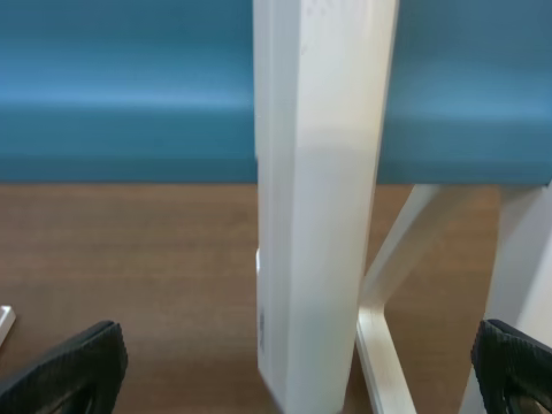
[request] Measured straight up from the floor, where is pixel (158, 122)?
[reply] approximately 0.226 m
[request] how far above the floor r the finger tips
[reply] approximately 0.183 m
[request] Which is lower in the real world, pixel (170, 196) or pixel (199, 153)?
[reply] pixel (170, 196)
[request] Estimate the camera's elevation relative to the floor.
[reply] approximately 0.271 m
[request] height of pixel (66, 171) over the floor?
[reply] approximately 0.213 m
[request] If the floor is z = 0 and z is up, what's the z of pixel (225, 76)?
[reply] approximately 0.236 m
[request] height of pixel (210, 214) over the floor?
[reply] approximately 0.000 m
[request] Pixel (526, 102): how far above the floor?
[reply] approximately 0.236 m
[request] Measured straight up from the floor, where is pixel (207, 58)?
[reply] approximately 0.240 m
